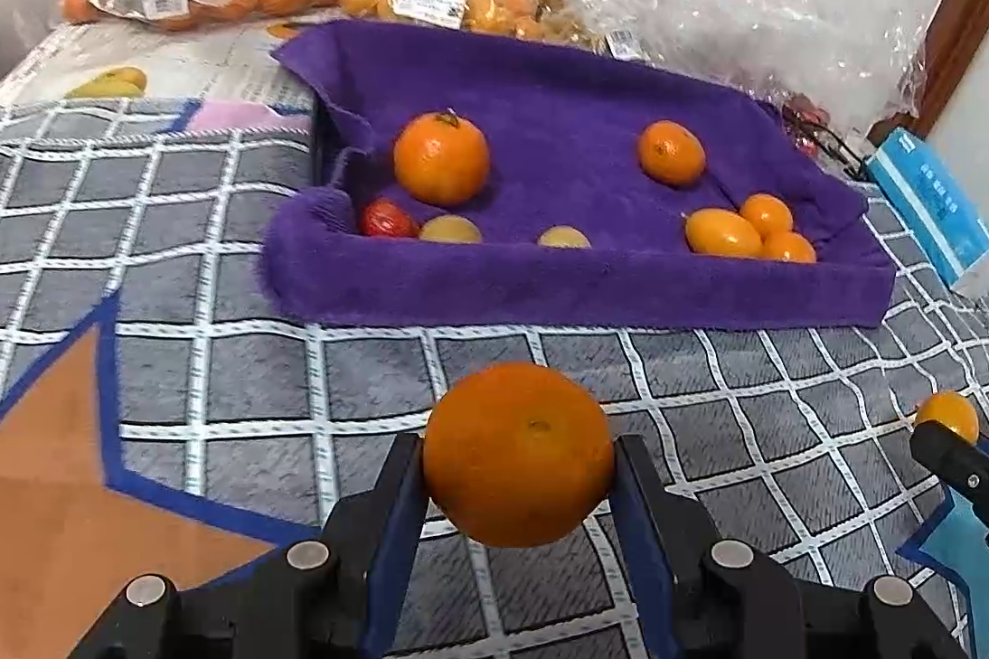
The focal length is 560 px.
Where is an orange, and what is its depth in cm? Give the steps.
Pixel: (514, 445)
Edge pixels: (423, 454), (613, 454)
Apparent span = 613 - 423 = 190 px
Actual span ≈ 3.8 cm
Depth = focal length × actual span / apparent span = 560 × 3.8 / 190 = 11.2 cm
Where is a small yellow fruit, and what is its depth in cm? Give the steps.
Pixel: (459, 224)
Edge pixels: (421, 227), (479, 230)
Apparent span = √((479 - 421)² + (230 - 227)²) = 58 px
Actual span ≈ 2.3 cm
Depth = focal length × actual span / apparent span = 560 × 2.3 / 58 = 22.2 cm
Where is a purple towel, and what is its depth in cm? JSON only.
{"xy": [560, 114], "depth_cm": 34.6}
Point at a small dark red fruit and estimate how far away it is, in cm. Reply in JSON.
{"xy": [383, 221], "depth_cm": 20.6}
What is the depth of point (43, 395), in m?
0.136
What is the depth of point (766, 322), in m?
0.262
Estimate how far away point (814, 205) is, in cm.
33.9
